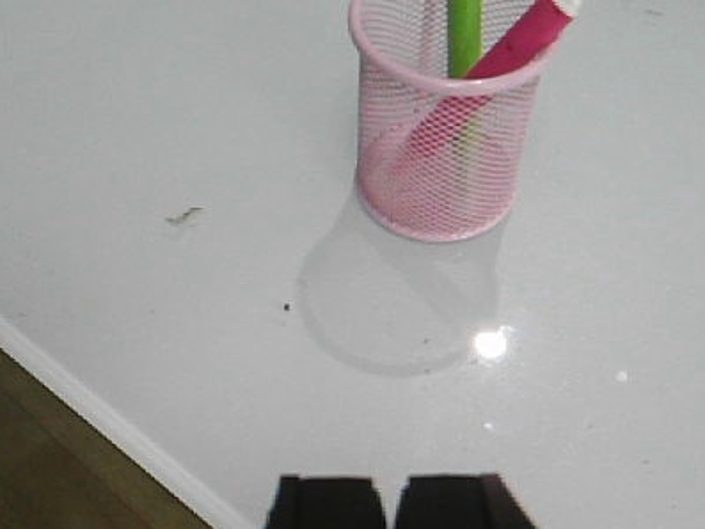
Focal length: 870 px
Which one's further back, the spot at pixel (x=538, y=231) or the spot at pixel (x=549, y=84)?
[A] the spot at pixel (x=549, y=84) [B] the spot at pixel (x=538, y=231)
[A] the spot at pixel (x=549, y=84)

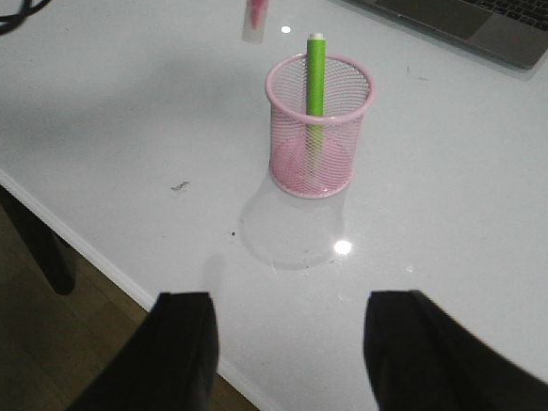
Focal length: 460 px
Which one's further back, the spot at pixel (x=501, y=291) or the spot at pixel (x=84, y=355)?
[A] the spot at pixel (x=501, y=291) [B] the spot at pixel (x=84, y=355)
[B] the spot at pixel (x=84, y=355)

